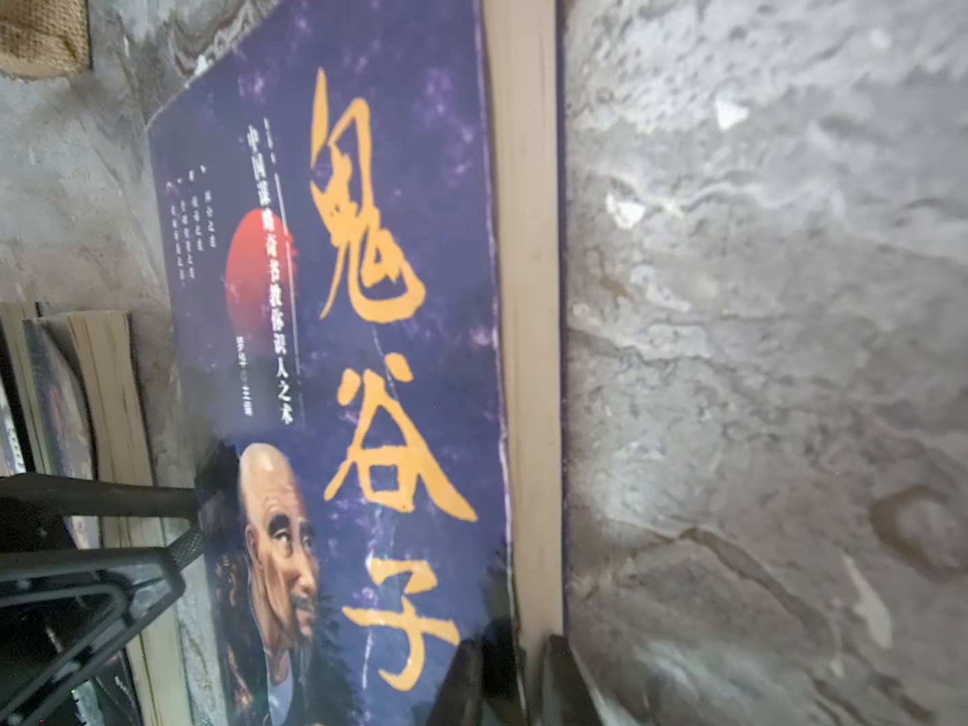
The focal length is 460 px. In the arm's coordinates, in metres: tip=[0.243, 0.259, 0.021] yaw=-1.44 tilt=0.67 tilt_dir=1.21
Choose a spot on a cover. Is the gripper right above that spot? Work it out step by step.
Cover: at (321, 146)
Going straight down, the gripper lands at: (523, 662)
Gap right in the picture ≈ -0.057 m
Gap up in the picture ≈ 0.103 m
Picture right, in the arm's axes = (cos(yaw), sin(yaw)) = (cos(-1.44), sin(-1.44)) = (0.130, -0.991)
Picture up, in the arm's axes = (-sin(yaw), cos(yaw)) = (0.991, 0.130)
Move = gap right × picture right + gap up × picture up = -0.057 × (0.130, -0.991) + 0.103 × (0.991, 0.130) = (0.095, 0.070) m
Goal = tip + move = (0.243, 0.259) + (0.095, 0.070) = (0.338, 0.329) m
Length of the move = √(0.095² + 0.070²) = 0.118 m
Lined up (within 0.02 m)? 0.118 ≥ 0.02, so no
